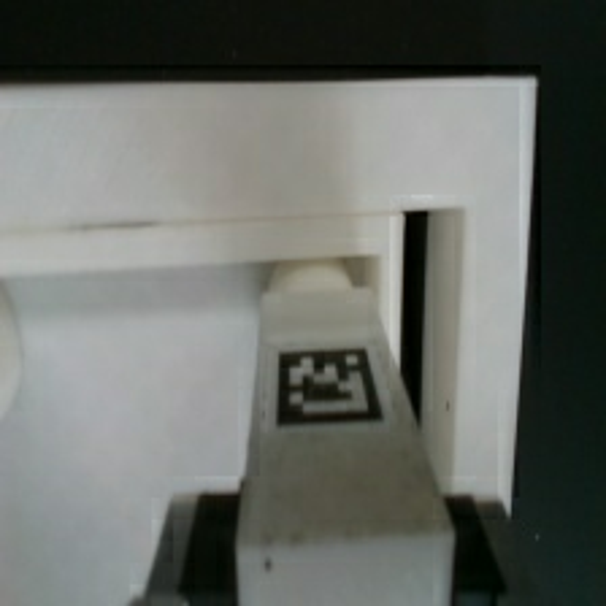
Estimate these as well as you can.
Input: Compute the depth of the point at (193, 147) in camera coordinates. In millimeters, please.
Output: 113 mm
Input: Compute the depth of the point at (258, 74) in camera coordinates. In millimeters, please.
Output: 139 mm
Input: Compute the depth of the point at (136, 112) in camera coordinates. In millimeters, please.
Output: 110 mm
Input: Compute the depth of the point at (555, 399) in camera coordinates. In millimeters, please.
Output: 167 mm
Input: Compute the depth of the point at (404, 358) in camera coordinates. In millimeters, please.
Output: 160 mm
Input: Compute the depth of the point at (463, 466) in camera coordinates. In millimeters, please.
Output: 135 mm
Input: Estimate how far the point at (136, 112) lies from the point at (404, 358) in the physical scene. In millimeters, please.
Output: 102 mm
